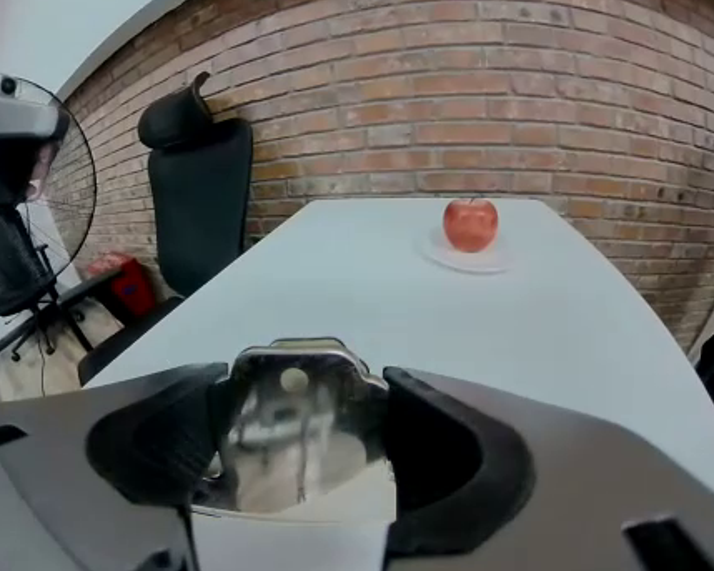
In three-dimensional space, how far apart are pixel (270, 383) and pixel (491, 187)? Use inches.
27.3 in
Find the depth of pixel (130, 165). Use inches.
29.1 in
Tell me how far into the scene the brick wall at (435, 47) sits, measured from the camera. Use inches.
17.0 in
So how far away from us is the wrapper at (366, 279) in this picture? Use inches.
no wrapper in view
